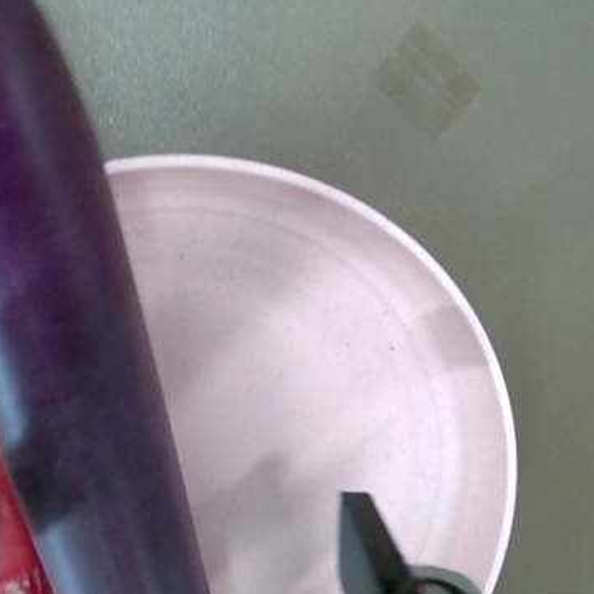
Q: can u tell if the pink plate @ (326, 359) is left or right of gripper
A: Easy: right.
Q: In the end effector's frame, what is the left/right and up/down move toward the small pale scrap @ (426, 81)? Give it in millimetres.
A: Shift 76mm to the right and 116mm up.
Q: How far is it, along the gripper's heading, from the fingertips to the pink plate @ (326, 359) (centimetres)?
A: Estimated 3.5cm.
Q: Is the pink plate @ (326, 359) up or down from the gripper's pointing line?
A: Move up.
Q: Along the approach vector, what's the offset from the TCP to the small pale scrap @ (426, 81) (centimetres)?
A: That'd be 4.1cm.
